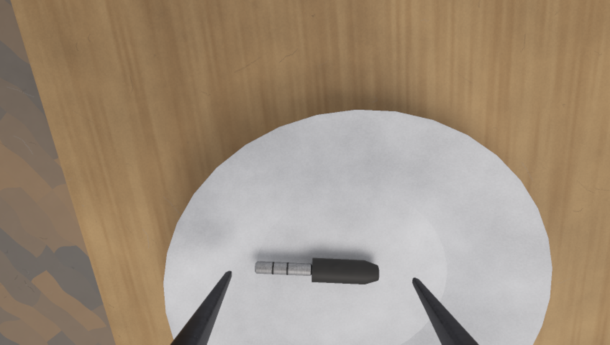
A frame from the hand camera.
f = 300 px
The planar move that aligns the end effector with the spot at <19, 334> is 0.18m to the left and 0.06m down.
The distance from the fingertips to the plate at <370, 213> is 0.04m.
The TCP, moving up or down in the tool frame to center on the spot at <311, 31>, needs to go 0.11m up.
Projected onto the approach axis, the distance from the fingertips to the spot at <19, 334> comes to 0.03m.
With respect to the gripper tips, the lateral displacement of the spot at <460, 170> is 0.06m to the right.
The spot at <311, 31> lies ahead of the gripper tips, along the gripper axis, by 0.03m.
